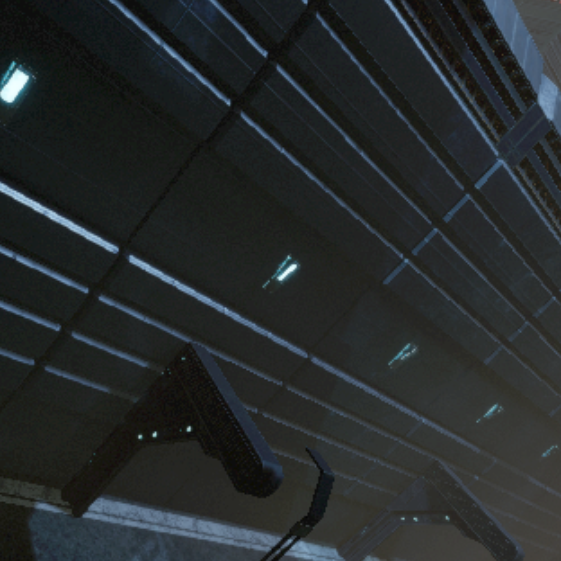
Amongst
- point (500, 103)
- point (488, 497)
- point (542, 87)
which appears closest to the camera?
point (500, 103)

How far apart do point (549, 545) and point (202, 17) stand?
32522mm

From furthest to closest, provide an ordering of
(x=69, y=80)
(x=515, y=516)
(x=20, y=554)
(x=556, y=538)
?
1. (x=556, y=538)
2. (x=515, y=516)
3. (x=20, y=554)
4. (x=69, y=80)

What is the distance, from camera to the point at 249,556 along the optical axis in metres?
16.5

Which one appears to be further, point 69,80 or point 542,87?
point 542,87

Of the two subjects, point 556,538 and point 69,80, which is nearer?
point 69,80

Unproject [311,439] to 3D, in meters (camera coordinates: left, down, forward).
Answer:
(-0.77, 4.50, 16.38)

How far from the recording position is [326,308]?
13971 mm

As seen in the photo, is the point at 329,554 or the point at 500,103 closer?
the point at 500,103

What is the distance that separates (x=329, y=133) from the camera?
36.3 ft

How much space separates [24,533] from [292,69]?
10288 millimetres

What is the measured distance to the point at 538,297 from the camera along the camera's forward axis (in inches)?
695

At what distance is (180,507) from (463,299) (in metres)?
9.42

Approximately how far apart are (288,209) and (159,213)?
8.61 feet

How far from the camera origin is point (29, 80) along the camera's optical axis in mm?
7967

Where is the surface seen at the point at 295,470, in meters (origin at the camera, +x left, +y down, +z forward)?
(-0.35, 5.56, 16.88)

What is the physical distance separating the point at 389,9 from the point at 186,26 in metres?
3.60

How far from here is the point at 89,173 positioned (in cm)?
926

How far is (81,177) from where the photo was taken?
30.3 ft

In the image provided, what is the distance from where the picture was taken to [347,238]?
1275 centimetres

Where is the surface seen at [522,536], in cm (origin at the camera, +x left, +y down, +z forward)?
(-1109, 1223, 2926)

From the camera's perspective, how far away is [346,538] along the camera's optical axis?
845 inches

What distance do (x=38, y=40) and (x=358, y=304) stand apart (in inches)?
367
